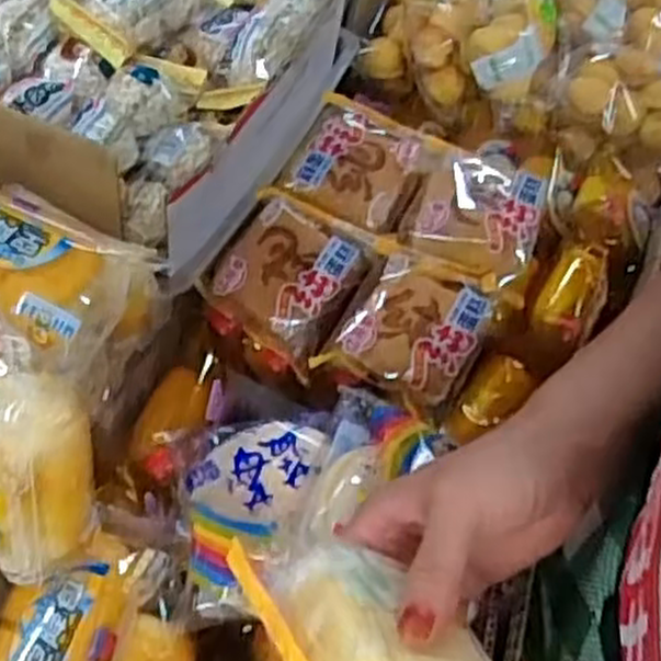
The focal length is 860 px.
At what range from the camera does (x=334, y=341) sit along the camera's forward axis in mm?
591

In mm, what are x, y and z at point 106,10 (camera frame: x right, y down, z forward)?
(-150, -214, 545)

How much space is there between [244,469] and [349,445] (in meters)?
0.062

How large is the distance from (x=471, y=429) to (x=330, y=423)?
103mm

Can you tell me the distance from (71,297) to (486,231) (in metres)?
0.284

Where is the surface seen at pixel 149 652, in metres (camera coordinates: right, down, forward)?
(-0.098, 0.169, 0.484)

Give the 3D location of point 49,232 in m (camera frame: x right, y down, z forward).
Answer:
(-0.146, -0.051, 0.437)

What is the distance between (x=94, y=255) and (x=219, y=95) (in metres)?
0.190

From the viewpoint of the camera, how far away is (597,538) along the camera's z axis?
16.89 inches

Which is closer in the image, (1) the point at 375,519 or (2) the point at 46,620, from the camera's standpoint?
(1) the point at 375,519

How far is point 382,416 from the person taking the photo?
51.6 centimetres

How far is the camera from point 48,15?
0.546 metres

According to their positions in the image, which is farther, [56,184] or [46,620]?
[56,184]

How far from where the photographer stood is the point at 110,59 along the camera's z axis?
549mm

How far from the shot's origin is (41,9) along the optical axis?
1.777 feet

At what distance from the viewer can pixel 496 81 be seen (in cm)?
67.7

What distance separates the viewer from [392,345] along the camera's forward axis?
0.553m

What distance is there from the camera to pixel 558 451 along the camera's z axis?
0.386 m

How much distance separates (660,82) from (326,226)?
33.7 cm

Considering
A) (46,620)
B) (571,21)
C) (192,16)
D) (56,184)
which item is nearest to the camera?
(46,620)

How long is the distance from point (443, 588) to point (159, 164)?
0.315 meters

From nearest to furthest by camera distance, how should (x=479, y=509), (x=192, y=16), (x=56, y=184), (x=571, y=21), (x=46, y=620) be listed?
(x=479, y=509) → (x=46, y=620) → (x=56, y=184) → (x=192, y=16) → (x=571, y=21)

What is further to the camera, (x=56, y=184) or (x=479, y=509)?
(x=56, y=184)
